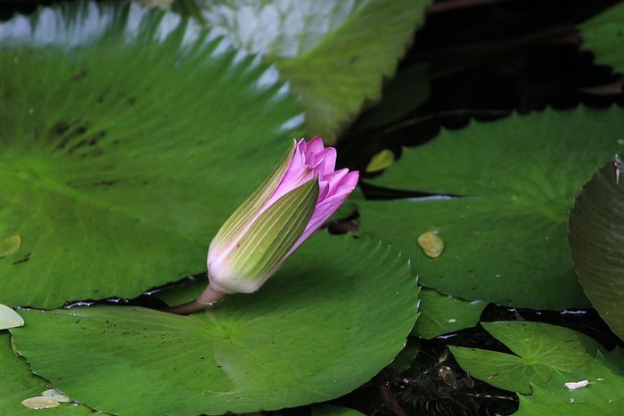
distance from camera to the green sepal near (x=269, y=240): 51.8 centimetres
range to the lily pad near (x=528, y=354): 56.7 centimetres
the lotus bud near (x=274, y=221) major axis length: 9.9 centimetres
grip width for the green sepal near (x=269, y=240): 2.1 centimetres
